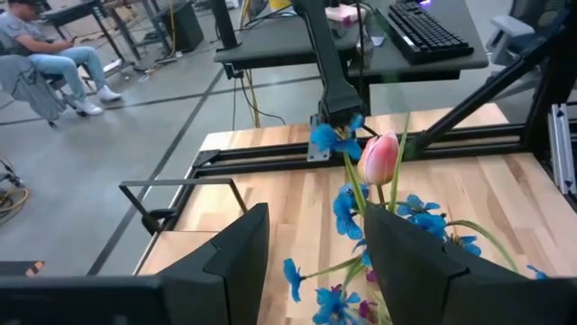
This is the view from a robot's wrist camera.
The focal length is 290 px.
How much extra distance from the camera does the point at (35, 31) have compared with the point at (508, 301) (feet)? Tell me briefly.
It's 10.8 ft deeper.
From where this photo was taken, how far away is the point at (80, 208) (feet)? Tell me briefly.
7.8 ft, roughly.
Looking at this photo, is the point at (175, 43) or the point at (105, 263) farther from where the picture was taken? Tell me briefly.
The point at (175, 43), it's more distant.
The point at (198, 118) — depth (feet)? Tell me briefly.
I'd say 10.2 ft.
